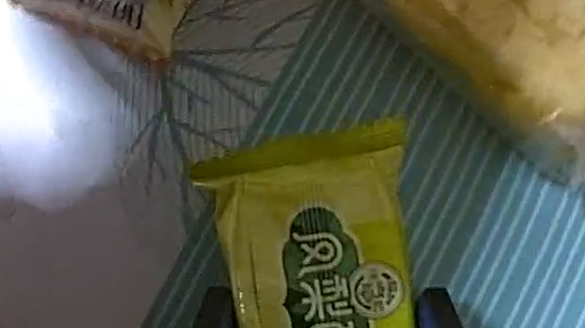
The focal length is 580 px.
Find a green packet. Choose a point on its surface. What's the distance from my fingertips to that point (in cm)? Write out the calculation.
Where the fingertips would meet: at (332, 310), depth ~ 12.9 cm
Green packet: at (305, 212), depth ~ 11.8 cm
Forward = object depth - fingertip depth = 11.8 - 12.9 = -1.1 cm
Right of the fingertips ~ -0.6 cm
Down from the fingertips ~ -2.4 cm
Total distance = sqrt(forward**2 + right**2 + down**2) = sqrt((-1.1)**2 + (-0.6)**2 + (-2.4)**2) = 2.7 cm
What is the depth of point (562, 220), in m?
0.136
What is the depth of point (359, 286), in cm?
11.6
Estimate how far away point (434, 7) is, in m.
0.125
